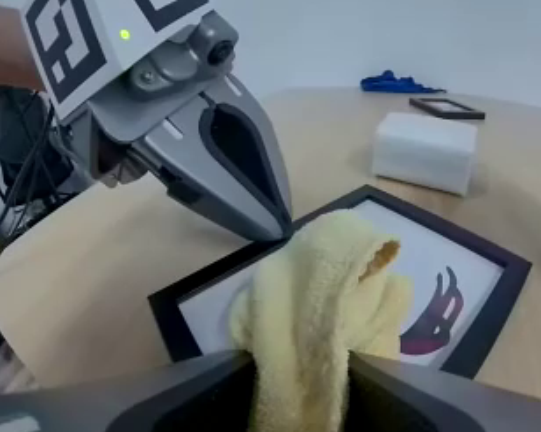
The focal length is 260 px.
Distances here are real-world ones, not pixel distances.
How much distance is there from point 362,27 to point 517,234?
847 millimetres

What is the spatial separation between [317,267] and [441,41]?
3.074 feet

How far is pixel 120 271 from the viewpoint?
0.202 m

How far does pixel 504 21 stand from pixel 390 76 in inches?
16.27

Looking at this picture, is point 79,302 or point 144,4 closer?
point 144,4

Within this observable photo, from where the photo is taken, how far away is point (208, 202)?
0.154m

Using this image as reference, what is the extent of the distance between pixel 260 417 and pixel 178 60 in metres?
0.166

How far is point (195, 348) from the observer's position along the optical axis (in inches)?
5.05

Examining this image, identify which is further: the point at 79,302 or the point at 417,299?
the point at 79,302

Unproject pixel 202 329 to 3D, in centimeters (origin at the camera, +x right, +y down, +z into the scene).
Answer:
(-3.8, 6.2, 13.9)

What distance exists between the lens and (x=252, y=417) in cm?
8.2

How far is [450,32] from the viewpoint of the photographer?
615 mm

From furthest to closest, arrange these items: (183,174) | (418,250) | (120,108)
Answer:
(418,250) > (183,174) > (120,108)

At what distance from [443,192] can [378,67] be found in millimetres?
747

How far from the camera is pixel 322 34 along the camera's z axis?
31.05 inches

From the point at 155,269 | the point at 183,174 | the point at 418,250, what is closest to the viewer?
the point at 183,174

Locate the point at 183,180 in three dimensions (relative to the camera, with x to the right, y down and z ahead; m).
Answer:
(-0.047, -0.020, 0.142)

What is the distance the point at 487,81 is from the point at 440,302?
923 millimetres

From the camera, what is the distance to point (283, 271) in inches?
4.32

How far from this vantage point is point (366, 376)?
0.070 metres

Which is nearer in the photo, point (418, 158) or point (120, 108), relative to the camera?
point (120, 108)

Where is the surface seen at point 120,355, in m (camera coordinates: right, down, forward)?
(-0.090, 0.081, 0.137)

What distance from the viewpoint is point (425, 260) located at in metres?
0.155
